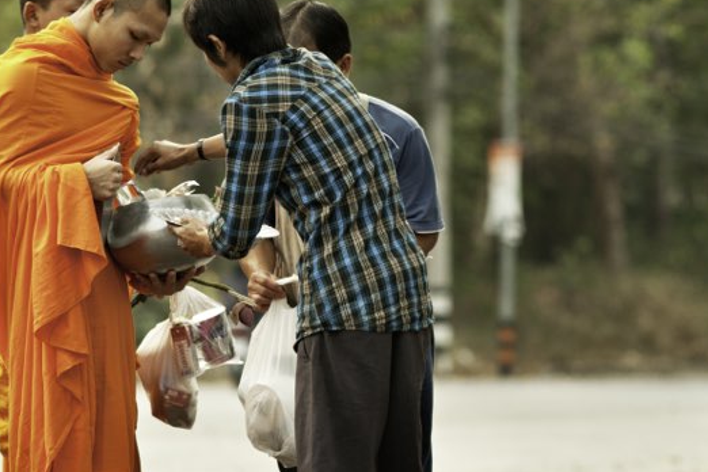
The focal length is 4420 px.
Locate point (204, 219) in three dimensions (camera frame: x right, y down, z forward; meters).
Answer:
(-0.45, -0.05, 13.17)

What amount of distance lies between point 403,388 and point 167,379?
1.29 metres

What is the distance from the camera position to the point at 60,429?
41.8 feet

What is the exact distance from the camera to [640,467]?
29.6 meters

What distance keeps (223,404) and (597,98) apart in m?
38.1

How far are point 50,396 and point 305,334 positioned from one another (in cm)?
76

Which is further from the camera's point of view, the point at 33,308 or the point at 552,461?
the point at 552,461

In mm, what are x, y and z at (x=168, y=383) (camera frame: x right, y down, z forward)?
(-579, 461, 13857)

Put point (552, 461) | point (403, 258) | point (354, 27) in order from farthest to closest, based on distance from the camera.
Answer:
point (354, 27)
point (552, 461)
point (403, 258)

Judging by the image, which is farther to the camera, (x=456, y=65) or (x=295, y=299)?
(x=456, y=65)

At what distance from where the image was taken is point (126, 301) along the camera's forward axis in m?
13.5

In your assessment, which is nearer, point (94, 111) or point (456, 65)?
point (94, 111)

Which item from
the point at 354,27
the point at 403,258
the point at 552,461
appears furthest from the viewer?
the point at 354,27

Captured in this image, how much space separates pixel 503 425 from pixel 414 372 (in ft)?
81.4

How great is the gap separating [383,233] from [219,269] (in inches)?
1569

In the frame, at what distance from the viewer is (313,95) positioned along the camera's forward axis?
12687 millimetres

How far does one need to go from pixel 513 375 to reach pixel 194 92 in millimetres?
8015

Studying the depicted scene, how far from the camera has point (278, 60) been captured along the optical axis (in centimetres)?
1280

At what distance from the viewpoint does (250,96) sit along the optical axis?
12.6 m

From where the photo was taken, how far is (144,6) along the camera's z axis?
1330cm

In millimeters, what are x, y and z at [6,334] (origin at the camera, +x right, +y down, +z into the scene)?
(-1033, 292, 13157)

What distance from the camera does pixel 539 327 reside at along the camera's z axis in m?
73.0

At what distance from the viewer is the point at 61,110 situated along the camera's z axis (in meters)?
13.3
